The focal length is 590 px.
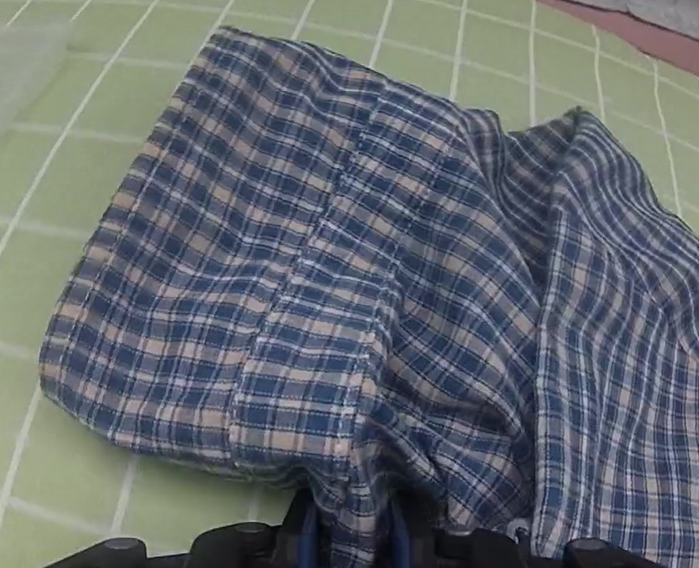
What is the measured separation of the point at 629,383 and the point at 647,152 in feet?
0.534

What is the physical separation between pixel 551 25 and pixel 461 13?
0.199 feet

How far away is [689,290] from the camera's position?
21.8 centimetres

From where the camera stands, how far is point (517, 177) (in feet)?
0.789

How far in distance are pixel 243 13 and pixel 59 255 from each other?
0.568 ft

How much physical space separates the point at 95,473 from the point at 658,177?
0.306 meters

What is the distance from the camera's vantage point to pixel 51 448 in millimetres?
182

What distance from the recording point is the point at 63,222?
0.227m

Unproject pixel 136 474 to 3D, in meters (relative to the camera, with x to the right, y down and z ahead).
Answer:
(-0.072, 0.062, 0.183)

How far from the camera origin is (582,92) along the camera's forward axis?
314mm

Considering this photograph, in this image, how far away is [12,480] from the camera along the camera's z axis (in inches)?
6.86

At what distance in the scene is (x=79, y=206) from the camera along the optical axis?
232mm

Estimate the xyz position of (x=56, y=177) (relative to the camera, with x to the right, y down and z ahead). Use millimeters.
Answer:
(-129, -51, 238)

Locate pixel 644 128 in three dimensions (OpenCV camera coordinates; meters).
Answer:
(0.171, -0.096, 0.311)

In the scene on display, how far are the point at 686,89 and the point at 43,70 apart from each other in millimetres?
394

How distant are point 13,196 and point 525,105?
0.835ft

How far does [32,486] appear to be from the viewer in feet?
0.573

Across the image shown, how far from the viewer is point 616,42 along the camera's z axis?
1.153 ft
